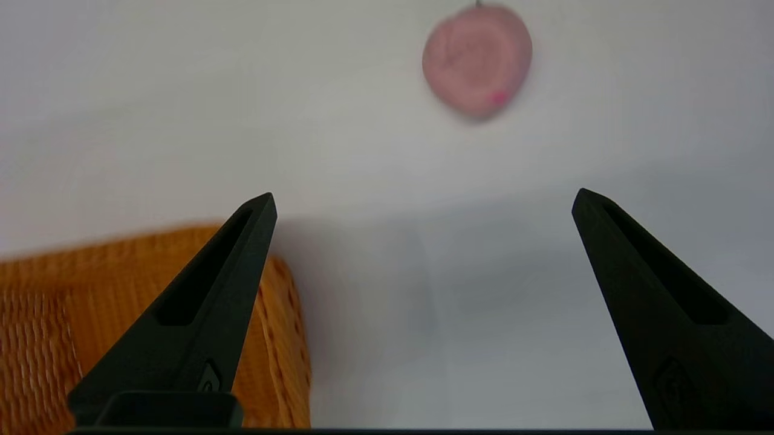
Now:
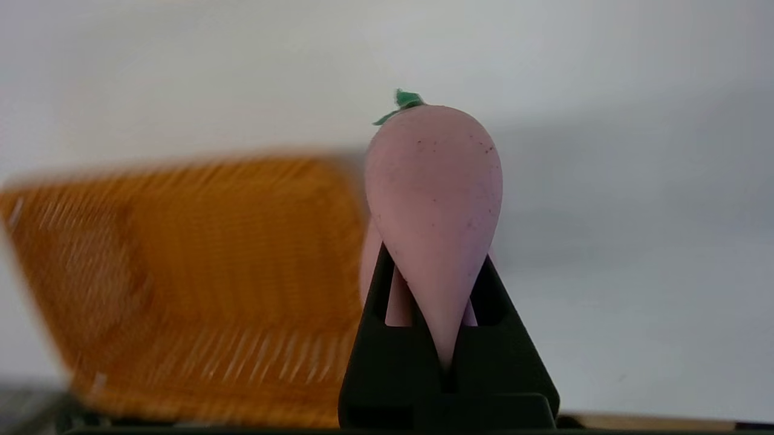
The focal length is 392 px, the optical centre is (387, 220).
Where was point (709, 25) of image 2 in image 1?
[574, 100]
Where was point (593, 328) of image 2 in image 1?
[535, 399]
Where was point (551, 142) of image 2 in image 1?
[459, 213]
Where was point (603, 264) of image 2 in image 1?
[531, 328]
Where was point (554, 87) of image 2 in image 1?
[453, 162]
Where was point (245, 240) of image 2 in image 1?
hidden
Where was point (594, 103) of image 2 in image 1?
[491, 173]
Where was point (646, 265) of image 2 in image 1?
[572, 325]
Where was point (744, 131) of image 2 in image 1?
[627, 188]
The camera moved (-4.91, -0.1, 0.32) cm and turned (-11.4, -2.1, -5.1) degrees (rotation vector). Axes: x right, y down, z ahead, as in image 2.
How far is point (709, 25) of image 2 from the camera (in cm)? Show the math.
Same point in image 1: (574, 100)
Lens distortion: small
Without the rotation = (574, 100) rotated by (11.4, 2.1, 5.1) degrees = (623, 25)
Shift in x = 623 − 709 = -86 px
Pixels from centre = 623 − 387 = 236 px
Depth = (focal length × move right − pixels from centre × move ahead) / shift = (392 × (-4.91) − 236 × 0.32) / (-86) = (-1924.72 − 75.52) / (-86) = -2000.24 / (-86) = 23.3 cm
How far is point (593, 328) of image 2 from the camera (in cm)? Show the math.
Same point in image 1: (535, 399)
Lens distortion: small
Without the rotation = (535, 399) rotated by (11.4, 2.1, 5.1) degrees = (528, 325)
Shift in x = 528 − 593 = -65 px
Pixels from centre = 528 − 387 = 141 px
Depth = (focal length × move right − pixels from centre × move ahead) / shift = (392 × (-4.91) − 141 × 0.32) / (-65) = (-1924.72 − 45.12) / (-65) = -1969.84 / (-65) = 30.3 cm
